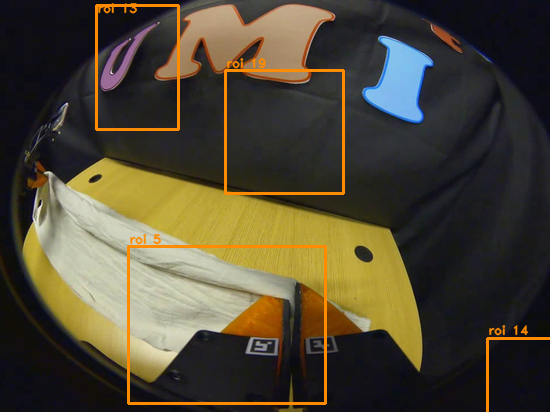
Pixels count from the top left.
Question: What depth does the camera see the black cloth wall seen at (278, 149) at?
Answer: about 13.8in

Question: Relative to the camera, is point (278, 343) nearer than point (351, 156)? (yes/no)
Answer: yes

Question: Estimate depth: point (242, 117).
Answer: about 12.2in

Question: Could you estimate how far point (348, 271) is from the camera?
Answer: about 13.0in

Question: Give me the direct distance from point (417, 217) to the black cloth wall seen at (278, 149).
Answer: about 18.6in

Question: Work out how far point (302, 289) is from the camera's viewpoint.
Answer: about 5.0in

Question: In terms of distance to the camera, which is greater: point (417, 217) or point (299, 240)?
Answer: point (417, 217)

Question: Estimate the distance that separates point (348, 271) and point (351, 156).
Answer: about 10.7in

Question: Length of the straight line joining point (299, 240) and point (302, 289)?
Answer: about 9.8in

